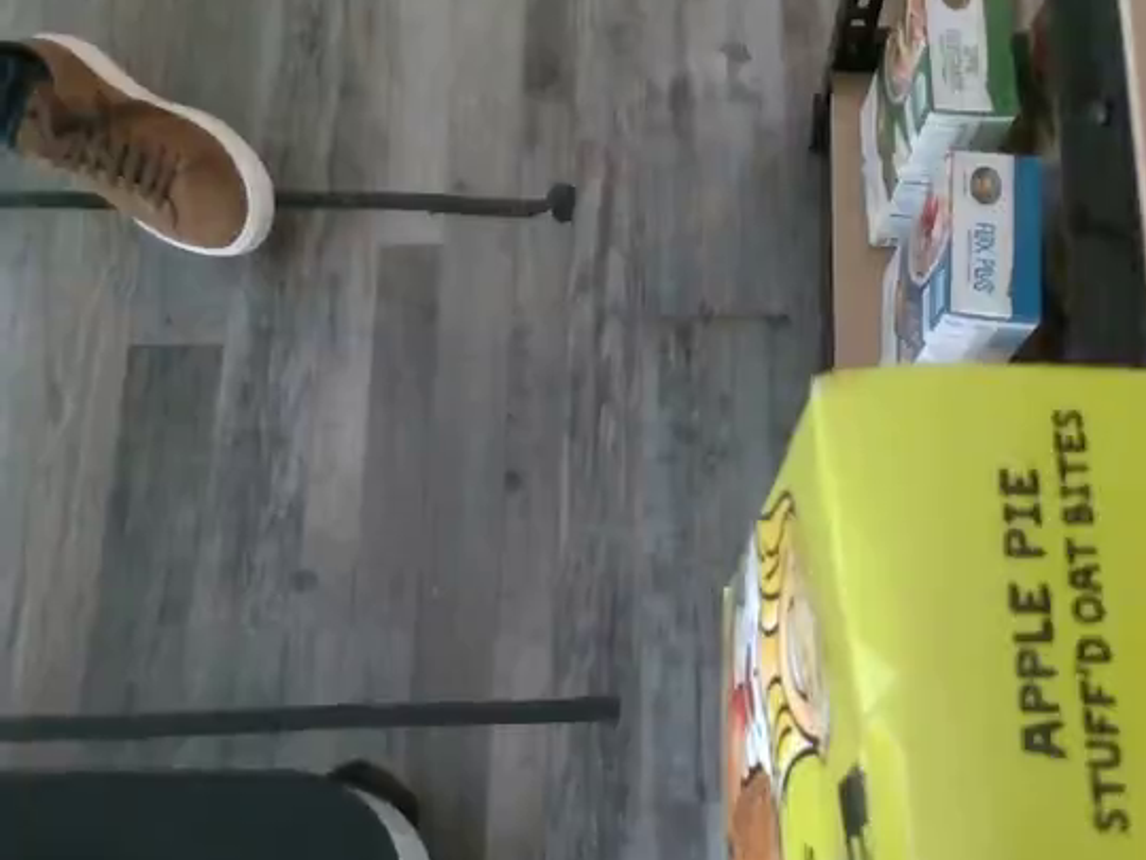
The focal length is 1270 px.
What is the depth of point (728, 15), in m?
1.253
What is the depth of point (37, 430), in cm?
110.4
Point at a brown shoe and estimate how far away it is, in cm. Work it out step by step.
Position in the image: (147, 145)
Endpoints: (99, 197), (158, 96)
Size in the image = √((158 - 99)² + (197 - 96)²) = 117 px
Physical size ≈ 9.9 cm
Depth = focal length · physical size / size in the image = 1270 · 9.9 / 117 = 107.5 cm
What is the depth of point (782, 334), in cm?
114.2
